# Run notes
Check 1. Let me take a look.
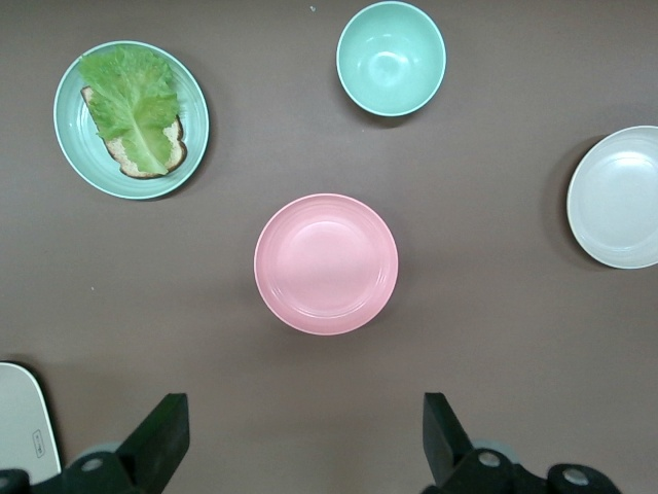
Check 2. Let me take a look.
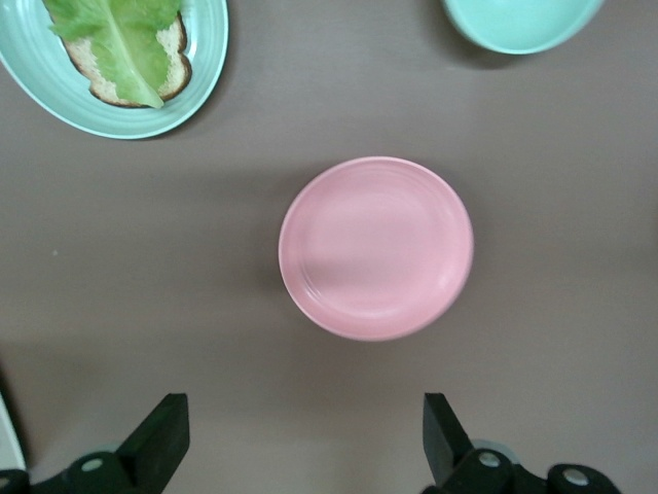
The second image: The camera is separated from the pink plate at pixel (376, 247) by 43 centimeters.
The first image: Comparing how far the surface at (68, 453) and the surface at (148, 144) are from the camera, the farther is the surface at (68, 453).
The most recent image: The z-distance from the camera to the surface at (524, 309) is 46 centimeters.
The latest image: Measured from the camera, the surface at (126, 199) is 40 centimeters away.
